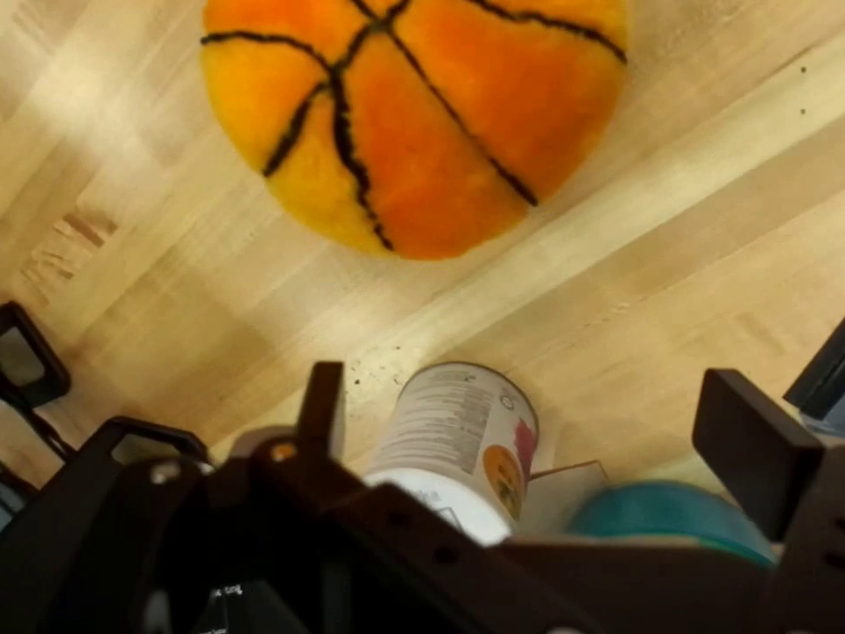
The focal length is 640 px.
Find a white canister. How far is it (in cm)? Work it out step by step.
Pixel: (453, 454)
Edge pixels: (392, 417), (529, 474)
Apparent span = √((529 − 392)² + (474 − 417)²) = 148 px
True span ≈ 6.7 cm
Distance = focal length × true span / apparent span = 640 × 6.7 / 148 = 29.0 cm
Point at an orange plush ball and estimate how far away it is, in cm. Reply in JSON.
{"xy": [415, 111], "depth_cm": 17.6}
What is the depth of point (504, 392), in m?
0.316
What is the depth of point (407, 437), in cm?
28.0
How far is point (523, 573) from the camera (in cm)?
7.7
